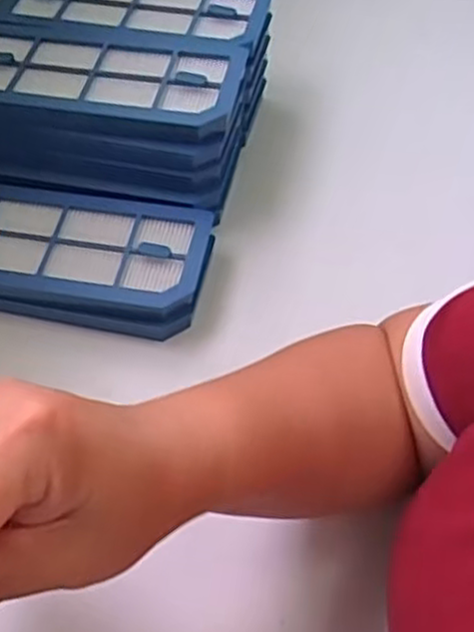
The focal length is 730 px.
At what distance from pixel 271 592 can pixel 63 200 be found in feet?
0.971

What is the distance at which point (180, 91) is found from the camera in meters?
0.501

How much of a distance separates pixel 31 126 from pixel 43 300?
125 mm

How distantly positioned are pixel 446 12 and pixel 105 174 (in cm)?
43.5

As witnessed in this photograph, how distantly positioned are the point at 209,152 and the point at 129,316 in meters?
0.125

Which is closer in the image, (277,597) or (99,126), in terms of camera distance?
(277,597)

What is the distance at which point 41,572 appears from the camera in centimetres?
21.3

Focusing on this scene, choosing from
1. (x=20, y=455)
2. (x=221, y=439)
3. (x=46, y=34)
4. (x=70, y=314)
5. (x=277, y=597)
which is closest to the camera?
(x=20, y=455)

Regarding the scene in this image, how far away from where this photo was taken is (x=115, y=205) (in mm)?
509

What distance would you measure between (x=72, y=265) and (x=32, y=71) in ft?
0.487

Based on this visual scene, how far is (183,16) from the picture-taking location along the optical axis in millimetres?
546

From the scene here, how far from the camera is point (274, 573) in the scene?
396mm

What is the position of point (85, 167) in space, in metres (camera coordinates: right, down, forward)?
(-0.110, -0.108, 0.517)

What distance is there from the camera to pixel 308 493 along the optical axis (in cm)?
32.5

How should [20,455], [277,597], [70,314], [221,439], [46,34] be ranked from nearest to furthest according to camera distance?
[20,455] < [221,439] < [277,597] < [70,314] < [46,34]

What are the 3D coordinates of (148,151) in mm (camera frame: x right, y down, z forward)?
(-61, -113, 494)

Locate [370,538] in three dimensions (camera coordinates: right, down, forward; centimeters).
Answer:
(7.6, 12.7, 42.2)

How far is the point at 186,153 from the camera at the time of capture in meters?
0.486

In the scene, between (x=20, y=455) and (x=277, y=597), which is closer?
(x=20, y=455)

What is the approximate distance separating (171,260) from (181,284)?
2.4cm

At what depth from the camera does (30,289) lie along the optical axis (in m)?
0.475

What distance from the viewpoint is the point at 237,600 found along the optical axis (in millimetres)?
387

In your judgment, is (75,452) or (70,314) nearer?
(75,452)
